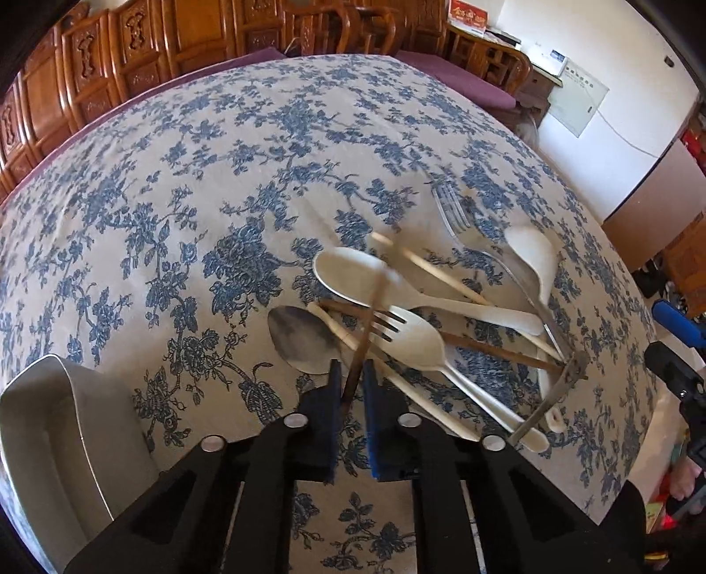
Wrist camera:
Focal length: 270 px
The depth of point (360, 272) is 15.2 centimeters.
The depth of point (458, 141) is 26.2 centimeters.
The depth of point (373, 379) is 10.2 centimeters.
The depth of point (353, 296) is 14.5 centimeters.
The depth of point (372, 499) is 11.2 centimeters.
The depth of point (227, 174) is 19.4 centimeters.
